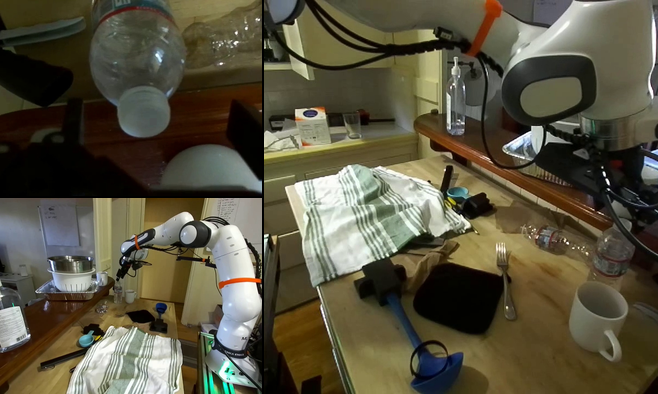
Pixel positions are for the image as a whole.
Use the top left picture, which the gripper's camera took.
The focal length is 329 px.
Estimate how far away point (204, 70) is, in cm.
40.6
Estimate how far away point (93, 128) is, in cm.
26.1
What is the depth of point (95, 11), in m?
0.23
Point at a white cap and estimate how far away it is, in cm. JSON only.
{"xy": [143, 112], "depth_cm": 17.3}
